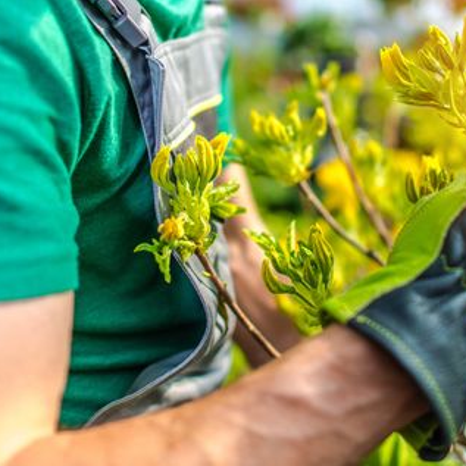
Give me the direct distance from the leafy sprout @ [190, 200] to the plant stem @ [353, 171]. approx. 362 mm
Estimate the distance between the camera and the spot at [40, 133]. approx. 747 mm
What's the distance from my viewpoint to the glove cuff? approx. 738 mm
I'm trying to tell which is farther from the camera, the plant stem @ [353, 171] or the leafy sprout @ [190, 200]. the plant stem
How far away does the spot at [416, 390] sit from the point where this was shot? approx. 748 mm
